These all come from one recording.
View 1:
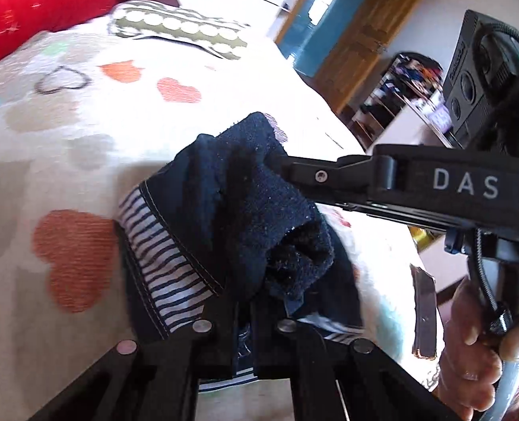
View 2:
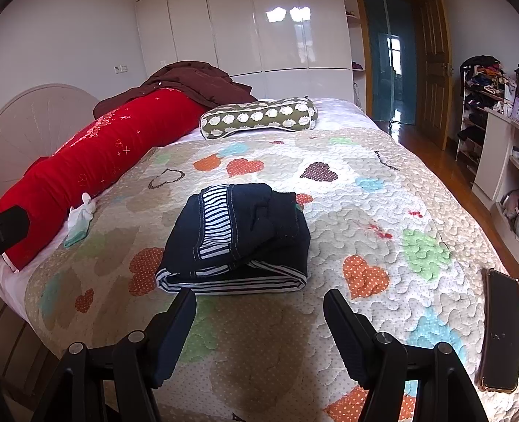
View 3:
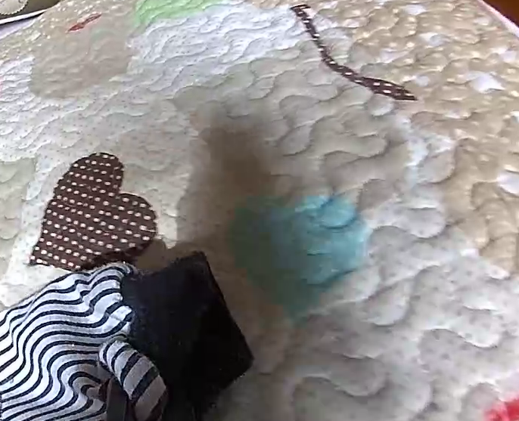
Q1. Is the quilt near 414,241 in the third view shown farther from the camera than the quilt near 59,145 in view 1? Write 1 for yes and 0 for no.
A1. 0

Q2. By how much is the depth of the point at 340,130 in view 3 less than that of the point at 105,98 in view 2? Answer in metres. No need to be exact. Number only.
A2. 1.29

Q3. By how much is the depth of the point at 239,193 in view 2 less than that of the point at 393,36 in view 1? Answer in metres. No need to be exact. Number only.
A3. 1.42

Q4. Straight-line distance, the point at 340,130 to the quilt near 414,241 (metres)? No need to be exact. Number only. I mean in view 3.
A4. 0.07

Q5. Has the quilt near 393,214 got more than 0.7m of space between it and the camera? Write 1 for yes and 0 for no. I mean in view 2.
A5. 0

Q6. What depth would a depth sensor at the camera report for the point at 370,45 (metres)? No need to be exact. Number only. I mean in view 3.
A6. 0.24

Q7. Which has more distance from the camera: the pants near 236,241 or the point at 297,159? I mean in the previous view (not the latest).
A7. point at 297,159

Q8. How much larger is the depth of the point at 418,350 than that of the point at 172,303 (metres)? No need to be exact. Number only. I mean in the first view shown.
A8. 0.13

